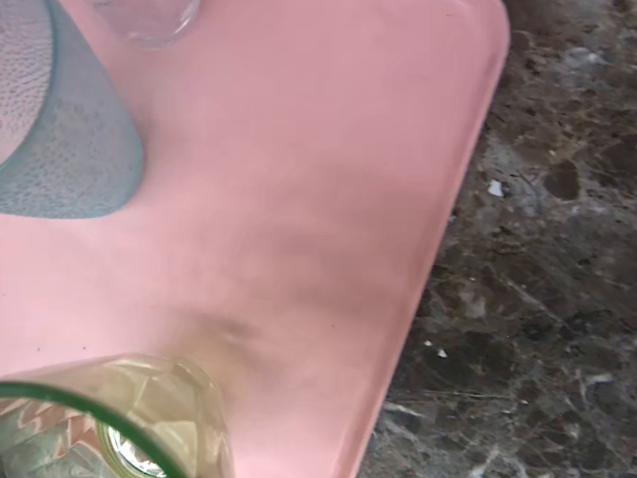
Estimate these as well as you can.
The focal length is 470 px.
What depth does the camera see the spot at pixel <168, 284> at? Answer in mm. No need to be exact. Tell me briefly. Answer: 238 millimetres, roughly.
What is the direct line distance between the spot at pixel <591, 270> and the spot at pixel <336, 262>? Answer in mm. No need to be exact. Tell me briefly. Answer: Estimated: 118 millimetres.
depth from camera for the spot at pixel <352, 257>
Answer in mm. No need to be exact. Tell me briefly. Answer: Depth: 245 millimetres.
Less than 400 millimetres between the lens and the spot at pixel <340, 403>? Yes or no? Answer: yes
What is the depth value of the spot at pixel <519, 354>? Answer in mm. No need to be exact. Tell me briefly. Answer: 248 millimetres, roughly.
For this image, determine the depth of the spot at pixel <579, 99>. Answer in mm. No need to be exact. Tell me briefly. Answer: Estimated at 262 millimetres.
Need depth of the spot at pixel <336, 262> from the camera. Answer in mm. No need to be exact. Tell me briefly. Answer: Depth: 244 millimetres.
